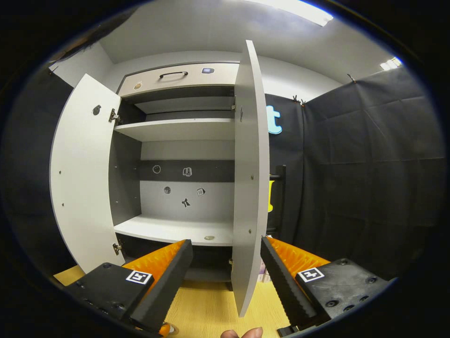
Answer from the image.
From pixel (288, 230), how far is the shelves at (175, 230)?
94.3 cm
From the drawer at (177, 78), how far is pixel (298, 169)?
106.1 cm
From pixel (288, 199), how far is pixel (169, 174)?
88.8 cm
From pixel (260, 97), how far is pixel (346, 139)?
92.7 cm
